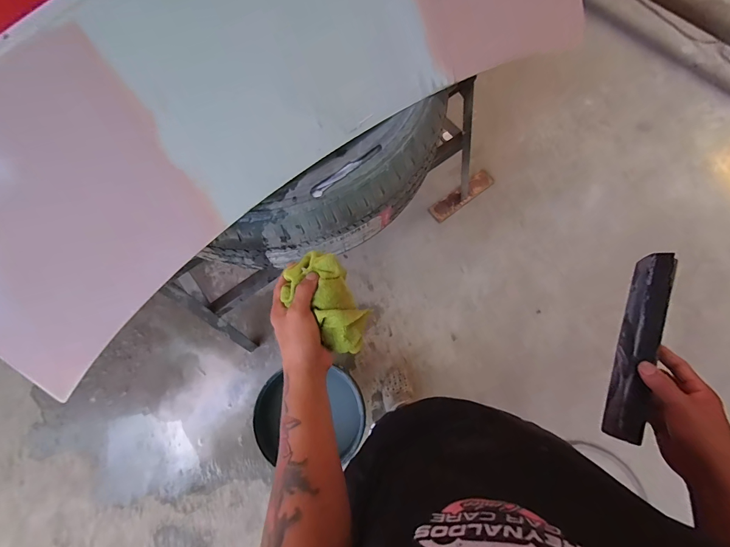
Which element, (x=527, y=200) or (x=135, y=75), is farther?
(x=527, y=200)

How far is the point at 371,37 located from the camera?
564mm

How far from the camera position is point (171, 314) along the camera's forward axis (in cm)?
136.5

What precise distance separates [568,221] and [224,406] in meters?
1.595

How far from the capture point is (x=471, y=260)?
1.422m

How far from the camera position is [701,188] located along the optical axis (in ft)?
4.929

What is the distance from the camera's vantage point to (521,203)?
5.053 ft

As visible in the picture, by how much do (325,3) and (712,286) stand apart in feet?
5.806

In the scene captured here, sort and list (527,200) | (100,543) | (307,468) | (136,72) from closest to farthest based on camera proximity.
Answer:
(307,468) < (136,72) < (100,543) < (527,200)

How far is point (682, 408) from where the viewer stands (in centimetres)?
38.0

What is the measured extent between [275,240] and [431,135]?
1.142 ft

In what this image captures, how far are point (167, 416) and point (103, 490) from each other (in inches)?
11.76

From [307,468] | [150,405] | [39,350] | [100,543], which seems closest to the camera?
[307,468]

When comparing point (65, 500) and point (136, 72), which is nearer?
point (136, 72)

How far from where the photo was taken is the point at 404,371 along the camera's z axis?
1320 mm

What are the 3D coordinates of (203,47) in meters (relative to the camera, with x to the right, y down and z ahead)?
(-0.224, -0.314, 0.485)

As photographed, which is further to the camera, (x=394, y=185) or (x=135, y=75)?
(x=394, y=185)

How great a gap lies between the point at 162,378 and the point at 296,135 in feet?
4.023

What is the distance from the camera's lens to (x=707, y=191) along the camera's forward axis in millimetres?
1499

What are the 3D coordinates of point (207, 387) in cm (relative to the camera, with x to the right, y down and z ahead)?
(-58.9, 42.5, 130.7)

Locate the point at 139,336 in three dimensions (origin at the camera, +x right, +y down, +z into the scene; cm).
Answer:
(-89.0, 24.8, 138.0)

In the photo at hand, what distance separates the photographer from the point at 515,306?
1367 millimetres

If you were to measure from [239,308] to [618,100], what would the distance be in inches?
75.38
